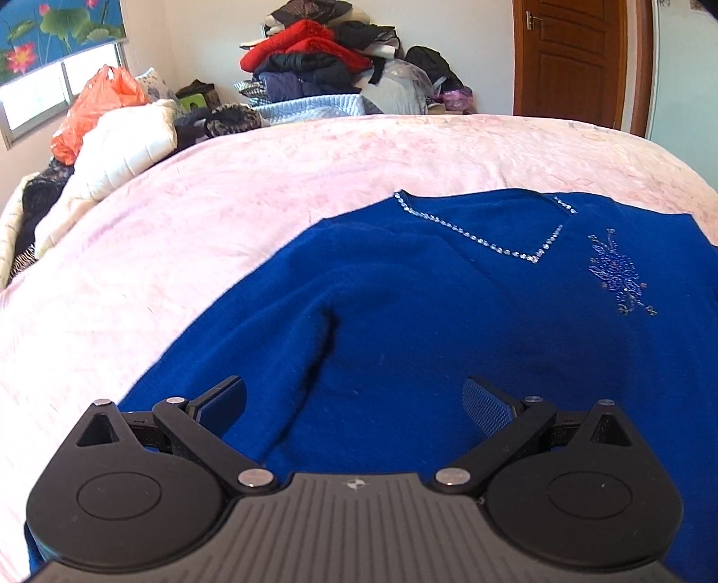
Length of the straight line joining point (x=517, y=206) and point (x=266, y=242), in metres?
0.273
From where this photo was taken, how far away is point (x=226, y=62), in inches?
81.4
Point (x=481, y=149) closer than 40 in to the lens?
yes
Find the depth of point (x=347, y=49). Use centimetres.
147.6
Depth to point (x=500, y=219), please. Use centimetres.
31.7
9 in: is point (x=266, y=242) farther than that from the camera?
yes
